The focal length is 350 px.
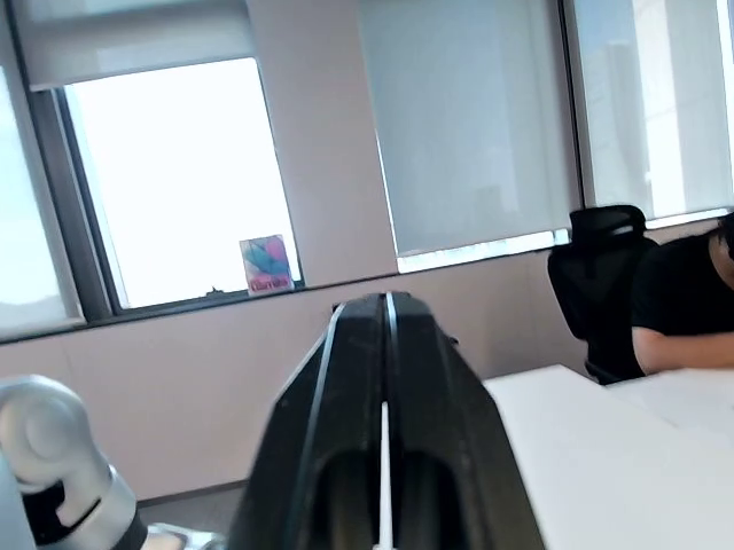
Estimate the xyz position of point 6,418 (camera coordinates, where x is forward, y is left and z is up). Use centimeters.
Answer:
(21.6, 23.1, -8.1)

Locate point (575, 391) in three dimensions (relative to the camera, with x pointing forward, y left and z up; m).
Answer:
(0.735, -0.428, -0.209)

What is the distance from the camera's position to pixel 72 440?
0.24m

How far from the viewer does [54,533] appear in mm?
238

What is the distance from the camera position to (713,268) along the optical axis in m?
0.84

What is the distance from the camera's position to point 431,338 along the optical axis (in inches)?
2.73

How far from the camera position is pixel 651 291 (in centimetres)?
88.7

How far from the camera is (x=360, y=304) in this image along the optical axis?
0.273 feet

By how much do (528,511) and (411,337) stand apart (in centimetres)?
3.3

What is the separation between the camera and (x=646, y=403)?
2.098 feet

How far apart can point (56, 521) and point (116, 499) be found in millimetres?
41

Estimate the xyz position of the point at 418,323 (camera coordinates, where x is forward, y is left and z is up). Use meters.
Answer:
(0.073, -0.010, -0.007)

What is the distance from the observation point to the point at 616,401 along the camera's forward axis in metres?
0.67

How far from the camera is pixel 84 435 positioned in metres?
0.26
